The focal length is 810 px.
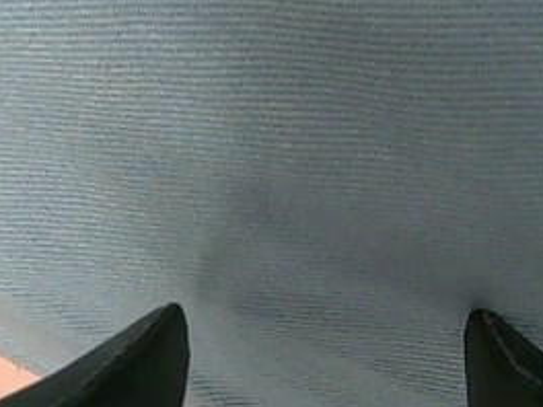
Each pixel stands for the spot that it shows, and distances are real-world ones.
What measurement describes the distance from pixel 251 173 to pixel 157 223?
0.026 metres

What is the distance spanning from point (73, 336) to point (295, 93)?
0.305 ft

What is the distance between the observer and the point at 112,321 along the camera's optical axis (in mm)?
184

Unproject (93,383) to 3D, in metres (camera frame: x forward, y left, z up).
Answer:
(0.104, 0.022, -0.023)

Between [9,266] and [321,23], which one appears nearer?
[321,23]

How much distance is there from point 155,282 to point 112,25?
0.187 feet

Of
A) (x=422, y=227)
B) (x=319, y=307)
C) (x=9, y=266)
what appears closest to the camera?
(x=422, y=227)

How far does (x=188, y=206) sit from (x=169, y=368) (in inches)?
1.27

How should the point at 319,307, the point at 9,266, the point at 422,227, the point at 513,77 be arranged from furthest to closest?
the point at 9,266, the point at 319,307, the point at 422,227, the point at 513,77

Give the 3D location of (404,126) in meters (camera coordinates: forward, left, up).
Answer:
(0.127, -0.021, 0.012)

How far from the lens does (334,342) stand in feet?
0.534

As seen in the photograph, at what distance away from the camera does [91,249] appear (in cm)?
17.2

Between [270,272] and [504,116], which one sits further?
[270,272]

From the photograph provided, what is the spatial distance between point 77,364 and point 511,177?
71mm

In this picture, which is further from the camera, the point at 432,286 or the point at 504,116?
the point at 432,286

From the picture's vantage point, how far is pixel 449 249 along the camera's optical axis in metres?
0.138

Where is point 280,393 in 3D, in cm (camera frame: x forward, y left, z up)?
(17.9, -0.2, -4.2)

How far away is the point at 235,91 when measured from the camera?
0.444ft

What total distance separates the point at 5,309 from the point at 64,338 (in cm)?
1.5

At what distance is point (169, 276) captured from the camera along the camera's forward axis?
0.168m

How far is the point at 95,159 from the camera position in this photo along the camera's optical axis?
15.6cm

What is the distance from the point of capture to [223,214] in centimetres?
15.3

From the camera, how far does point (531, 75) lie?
115 millimetres
